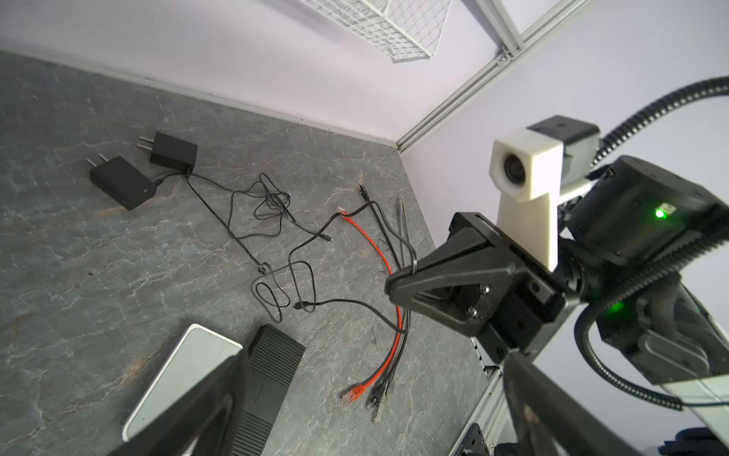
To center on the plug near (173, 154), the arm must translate left.
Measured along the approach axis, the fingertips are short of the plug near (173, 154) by 29.2 cm.
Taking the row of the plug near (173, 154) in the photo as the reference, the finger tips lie below it.
